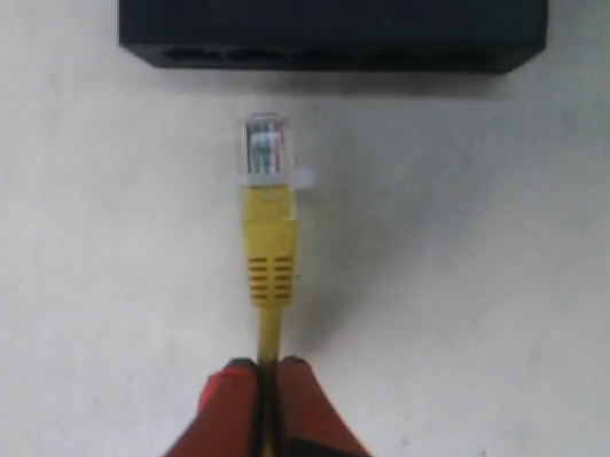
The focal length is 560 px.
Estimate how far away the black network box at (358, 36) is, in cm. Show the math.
Actual size ~ 7.9 cm
Edges: (119, 36), (545, 36)
Size in the image = 545 - 119 = 426 px
Depth = focal length * actual size / size in the image = 560 * 7.9 / 426 = 10.4 cm
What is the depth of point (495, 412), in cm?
13.4
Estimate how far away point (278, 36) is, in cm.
10.8
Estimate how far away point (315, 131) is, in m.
0.132
